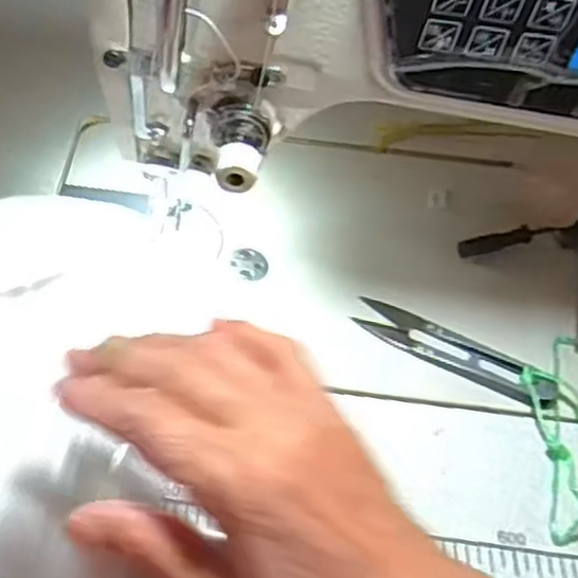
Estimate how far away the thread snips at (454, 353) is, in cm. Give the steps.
Edges: (352, 318), (551, 406)
True size ≈ 10.9 cm
Apparent size = √((551 - 352)² + (406 - 318)²) = 218 px
Focal length ≈ 770 px
Distance = focal length × true size / apparent size = 770 × 10.9 / 218 = 38.5 cm
